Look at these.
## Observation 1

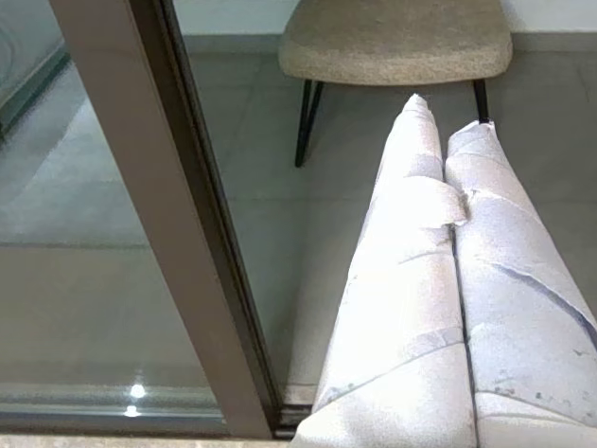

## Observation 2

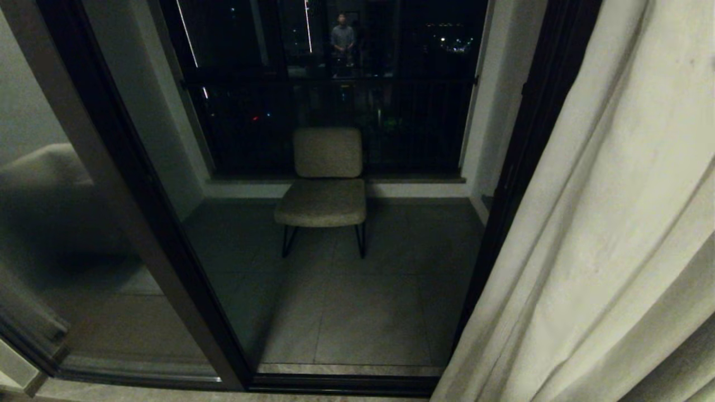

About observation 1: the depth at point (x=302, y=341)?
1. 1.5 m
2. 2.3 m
1
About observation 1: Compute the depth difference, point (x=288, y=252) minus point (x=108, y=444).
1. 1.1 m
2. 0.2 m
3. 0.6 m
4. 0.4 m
4
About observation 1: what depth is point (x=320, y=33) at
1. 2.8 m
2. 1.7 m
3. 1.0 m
2
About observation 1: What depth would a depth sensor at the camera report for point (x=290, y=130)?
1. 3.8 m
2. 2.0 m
2
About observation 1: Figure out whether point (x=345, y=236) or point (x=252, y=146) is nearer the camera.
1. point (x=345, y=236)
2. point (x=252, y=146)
1
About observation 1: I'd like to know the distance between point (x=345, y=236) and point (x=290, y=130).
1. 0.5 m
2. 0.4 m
1
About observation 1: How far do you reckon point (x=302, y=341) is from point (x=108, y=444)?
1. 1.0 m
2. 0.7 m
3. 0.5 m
3
